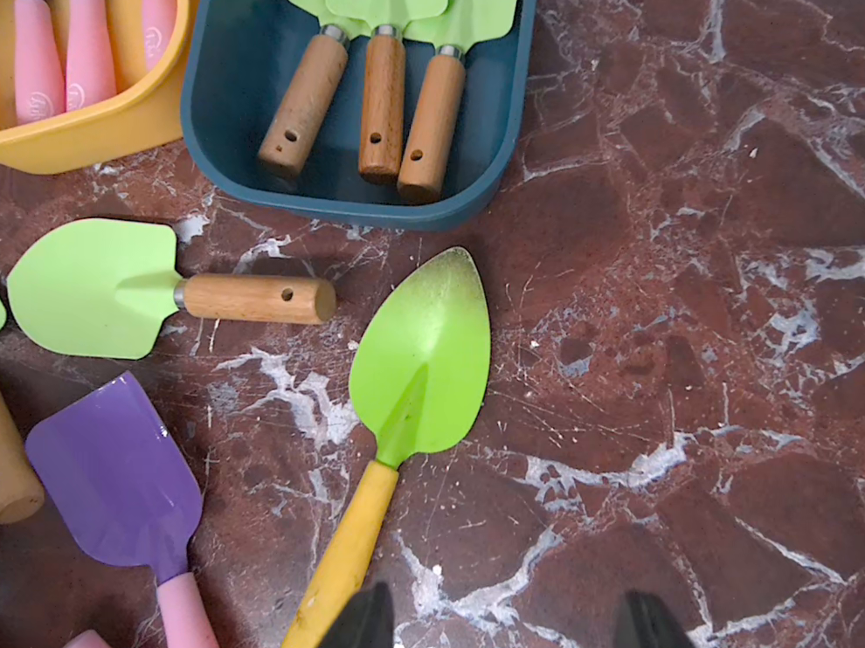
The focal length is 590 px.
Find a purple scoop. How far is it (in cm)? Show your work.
Location: (103, 453)
Endpoints: (73, 403), (175, 577)
Size in the image = √((175 - 73)² + (577 - 403)²) = 202 px
Real size ≈ 10.0 cm
Distance = focal length × real size / size in the image = 590 × 10.0 / 202 = 29.2 cm
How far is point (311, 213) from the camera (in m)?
0.284
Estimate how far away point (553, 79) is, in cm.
34.9
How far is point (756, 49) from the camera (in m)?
0.347
